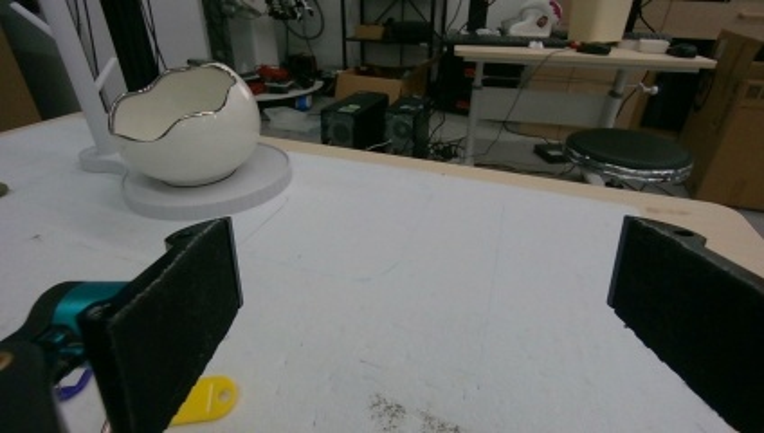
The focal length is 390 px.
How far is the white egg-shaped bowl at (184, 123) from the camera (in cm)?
34.6
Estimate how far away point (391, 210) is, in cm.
37.0
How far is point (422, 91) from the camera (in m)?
2.735
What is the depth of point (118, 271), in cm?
28.8
